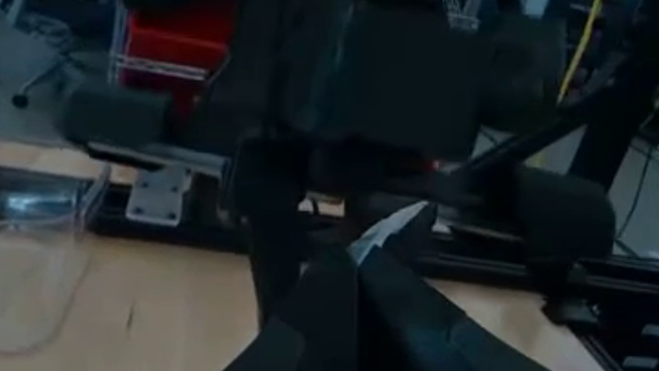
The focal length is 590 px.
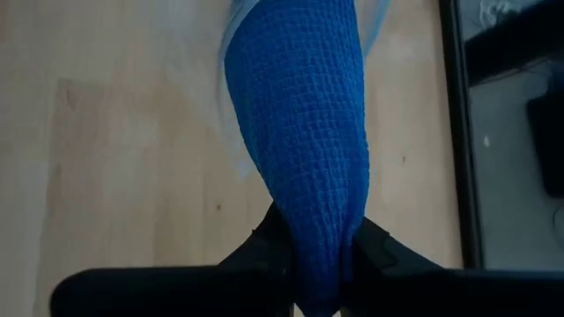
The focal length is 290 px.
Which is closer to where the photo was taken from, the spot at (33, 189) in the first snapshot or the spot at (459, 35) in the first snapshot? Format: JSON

{"estimate": "spot at (459, 35) in the first snapshot"}

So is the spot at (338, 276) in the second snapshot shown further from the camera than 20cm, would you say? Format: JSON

{"estimate": false}

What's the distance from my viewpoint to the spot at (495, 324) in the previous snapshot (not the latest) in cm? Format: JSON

{"estimate_cm": 56.9}

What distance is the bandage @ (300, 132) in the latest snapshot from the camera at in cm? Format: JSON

{"estimate_cm": 8.0}

